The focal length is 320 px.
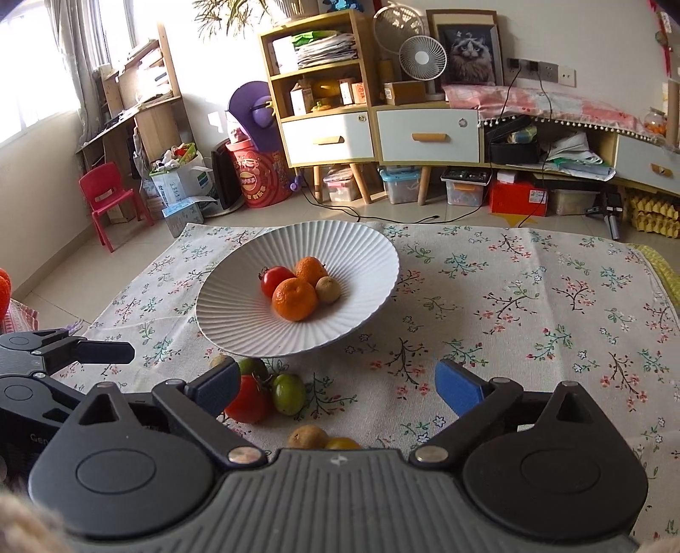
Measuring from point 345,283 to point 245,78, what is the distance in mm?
1521

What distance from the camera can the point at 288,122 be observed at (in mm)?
1132

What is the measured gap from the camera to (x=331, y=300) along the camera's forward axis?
0.312m

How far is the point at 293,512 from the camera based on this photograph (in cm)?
4.0

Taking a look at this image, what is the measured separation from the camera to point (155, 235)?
1.544m

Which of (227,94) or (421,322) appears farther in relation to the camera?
(227,94)

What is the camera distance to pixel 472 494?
0.042m

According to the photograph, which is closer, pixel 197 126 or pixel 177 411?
pixel 177 411

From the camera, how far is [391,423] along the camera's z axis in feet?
0.702

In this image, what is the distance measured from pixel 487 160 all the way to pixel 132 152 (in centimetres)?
183.0

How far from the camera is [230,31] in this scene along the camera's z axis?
1002mm

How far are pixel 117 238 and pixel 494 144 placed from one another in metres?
2.162

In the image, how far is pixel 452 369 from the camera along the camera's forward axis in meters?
0.114

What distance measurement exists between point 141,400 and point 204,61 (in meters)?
1.879

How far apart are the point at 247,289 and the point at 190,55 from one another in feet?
5.769

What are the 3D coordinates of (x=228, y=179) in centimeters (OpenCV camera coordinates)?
(-53.3, -54.1, 143.0)

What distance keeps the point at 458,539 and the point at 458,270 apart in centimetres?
33.0

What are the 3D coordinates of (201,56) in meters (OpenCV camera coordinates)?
(-0.742, -1.275, 1.264)

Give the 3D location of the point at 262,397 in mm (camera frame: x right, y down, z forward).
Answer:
(-57, 83, 228)

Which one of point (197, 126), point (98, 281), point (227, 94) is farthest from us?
point (197, 126)

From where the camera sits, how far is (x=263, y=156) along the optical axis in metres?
1.334

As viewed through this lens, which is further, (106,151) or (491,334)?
(106,151)

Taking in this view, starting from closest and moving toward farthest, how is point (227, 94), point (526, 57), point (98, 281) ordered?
point (526, 57) < point (98, 281) < point (227, 94)
